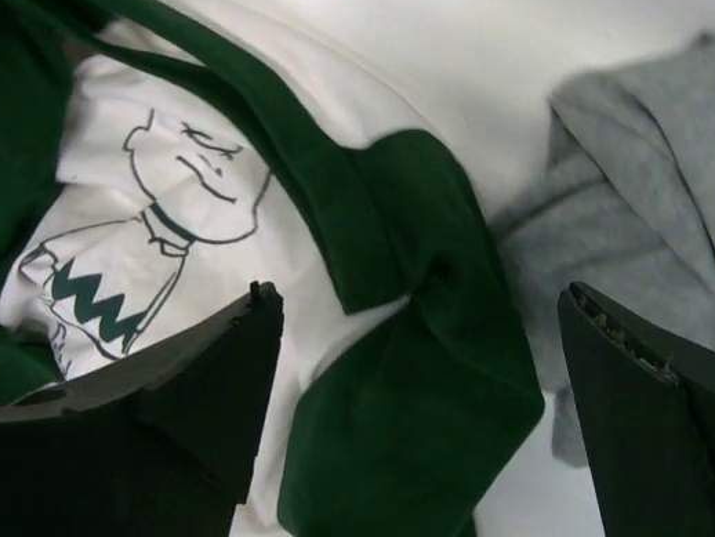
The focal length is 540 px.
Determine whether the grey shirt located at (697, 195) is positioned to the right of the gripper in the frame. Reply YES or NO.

YES

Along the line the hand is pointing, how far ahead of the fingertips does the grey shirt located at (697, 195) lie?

5.2 cm

